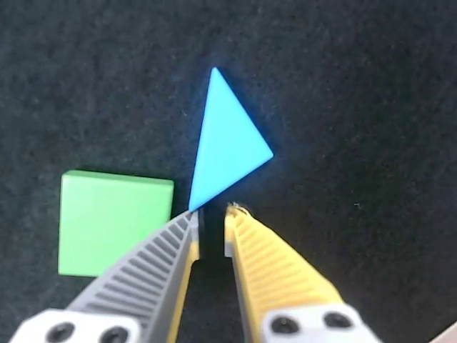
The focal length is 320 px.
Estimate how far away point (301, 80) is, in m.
0.111
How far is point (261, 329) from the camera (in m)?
0.067
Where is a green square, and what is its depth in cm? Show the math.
Location: (114, 223)
Edges: (59, 222), (157, 228)
Size in the image = √((157 - 59)² + (228 - 222)²) = 98 px
Actual size ≈ 3.2 cm
Depth = focal length · actual size / size in the image = 320 · 3.2 / 98 = 10.4 cm
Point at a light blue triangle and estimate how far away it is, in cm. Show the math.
Location: (229, 142)
Edges: (199, 138), (271, 150)
Size in the image = √((271 - 199)² + (150 - 138)²) = 73 px
Actual size ≈ 2.4 cm
Depth = focal length · actual size / size in the image = 320 · 2.4 / 73 = 10.5 cm
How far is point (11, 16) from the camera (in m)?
0.098
